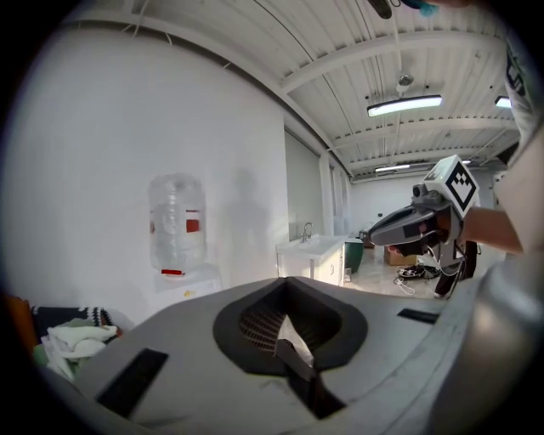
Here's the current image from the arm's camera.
Prompt: How far into the scene is pixel [178, 293], counting from the camera? Give it in cm. Just the number.
Response: 39

Prompt: Tell me how far into the scene pixel [388, 283] sits, measured from the camera. Give it in cm. Just the number.
Response: 150

Prompt: In this picture, how far from the camera is pixel [300, 245]? Give it in cm. Just the number.
Response: 146

Prompt: Any idea how far pixel [302, 140] is from pixel [255, 184]? Give it in cm. Just the number.
Response: 175

Prompt: Give me the range from the camera to pixel [205, 233]. Give it in cm. Just the number.
Response: 79

Prompt: What's the camera depth reading for pixel [257, 114]? Give it in cm. Just the number.
Response: 120

Prompt: How far from the camera would you say pixel [302, 140] is? Give it in cm. Just the number.
Response: 228

